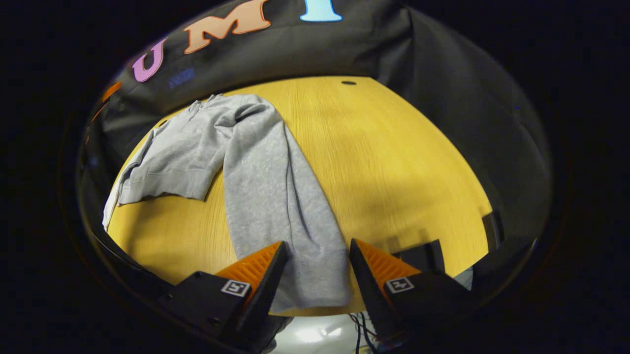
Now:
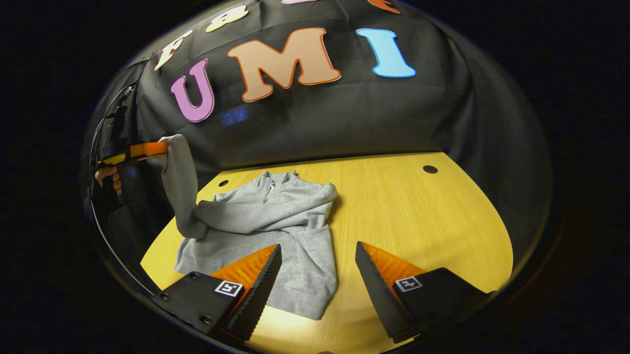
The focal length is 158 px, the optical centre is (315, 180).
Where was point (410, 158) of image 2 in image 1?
[331, 79]
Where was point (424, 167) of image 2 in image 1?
[344, 83]
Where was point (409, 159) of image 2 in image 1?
[331, 80]
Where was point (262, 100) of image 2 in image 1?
[200, 50]
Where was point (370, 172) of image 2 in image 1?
[285, 88]
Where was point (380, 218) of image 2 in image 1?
[278, 110]
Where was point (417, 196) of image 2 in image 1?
[322, 97]
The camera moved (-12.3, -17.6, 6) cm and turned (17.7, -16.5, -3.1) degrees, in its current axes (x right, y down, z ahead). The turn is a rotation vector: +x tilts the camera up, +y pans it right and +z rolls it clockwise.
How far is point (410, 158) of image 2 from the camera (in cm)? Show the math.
In image 1: (331, 79)
Lens distortion: too large to triangulate
Depth by eye ~ 52.6 cm
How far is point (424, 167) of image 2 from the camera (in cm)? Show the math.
In image 1: (344, 83)
Lens distortion: too large to triangulate
Depth by eye ~ 45.4 cm
